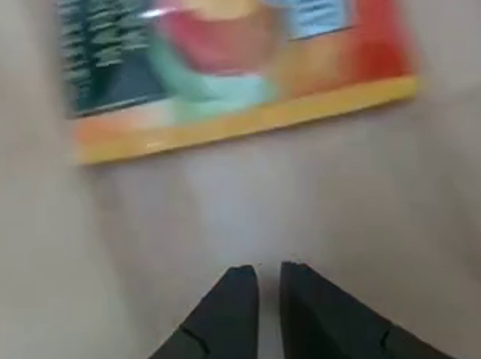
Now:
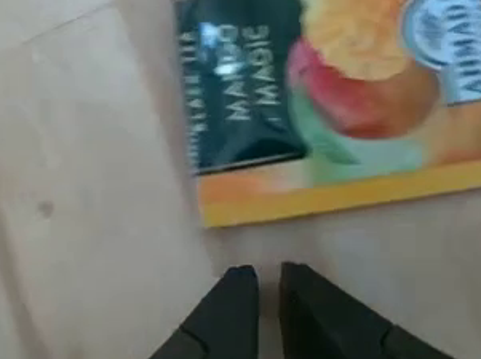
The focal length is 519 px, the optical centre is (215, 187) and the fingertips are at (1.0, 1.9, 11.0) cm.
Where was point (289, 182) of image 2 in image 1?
[155, 121]
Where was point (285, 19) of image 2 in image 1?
out of view
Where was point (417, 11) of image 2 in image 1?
out of view
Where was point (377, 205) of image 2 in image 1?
[234, 138]
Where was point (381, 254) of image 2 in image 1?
[238, 185]
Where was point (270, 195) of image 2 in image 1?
[139, 133]
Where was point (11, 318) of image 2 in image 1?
out of view
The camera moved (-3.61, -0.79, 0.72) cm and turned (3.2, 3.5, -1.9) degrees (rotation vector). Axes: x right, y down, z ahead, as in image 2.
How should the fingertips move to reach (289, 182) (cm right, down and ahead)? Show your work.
Same point in image 1: (155, 121)
Lens distortion: small
With the camera's turn undone = (155, 121) rotated by (-3.2, -3.5, 1.9) degrees = (125, 147)
Shift in x = 125 − 289 = -164 px
Pixels from centre = 125 − 215 = -90 px
Depth = (focal length × move right − pixels from centre × move ahead) ÷ shift = (519 × (-3.61) − (-90) × 0.72) ÷ (-164) = (-1873.59 − (-64.8)) ÷ (-164) = -1808.79 ÷ (-164) = 11.0 cm
Right of the camera = (x − centre x) × depth ÷ focal length = (289 − 215) × 11.0 ÷ 519 = 1.6 cm
Down from the camera = (y − centre y) × depth ÷ focal length = (182 − 187) × 11.0 ÷ 519 = -0.1 cm
From the fingertips = (right, down, depth) − fingertips = (1.6, -0.1, 11.0) − (1.0, 1.9, 11.0) = (0.6, -2.0, 0.0) cm
If I closed now, would that point be between the fingertips? no
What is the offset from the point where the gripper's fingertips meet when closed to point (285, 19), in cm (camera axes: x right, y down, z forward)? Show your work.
Same point in image 1: out of view, so can't triangulate
Depth ≈ 11.5 cm
Right of the camera = (x − centre x) × depth ÷ focal length = (285 − 215) × 11.5 ÷ 519 = 1.6 cm
Down from the camera = (y − centre y) × depth ÷ focal length = (19 − 187) × 11.5 ÷ 519 = -3.7 cm
From the fingertips = (right, down, depth) − fingertips = (1.6, -3.7, 11.5) − (1.0, 1.9, 11.0) = (0.6, -5.6, 0.5) cm
If I closed now, would that point be between the fingertips? no
